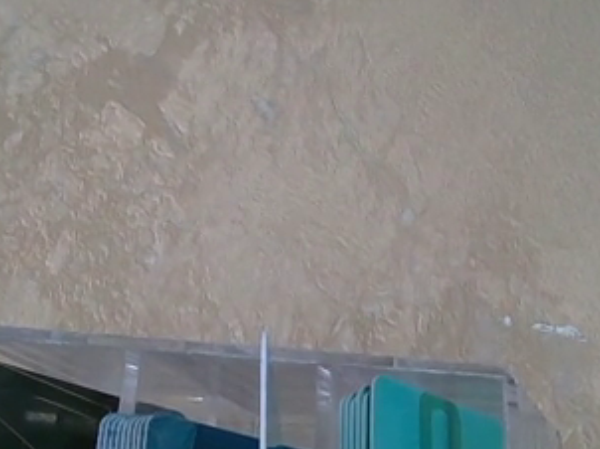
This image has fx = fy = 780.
Of the surface at (299, 267) and the surface at (579, 10), the camera is closer to the surface at (299, 267).
Of the surface at (587, 217) and the surface at (116, 430), the one nearer the lens is the surface at (116, 430).
The surface at (70, 312) sits 0.199 m from the camera.
Measured in 3D, the distance from the surface at (70, 312) to the surface at (299, 267) is 0.061 m.
The distance from the camera to the surface at (432, 183) is 0.209 m.
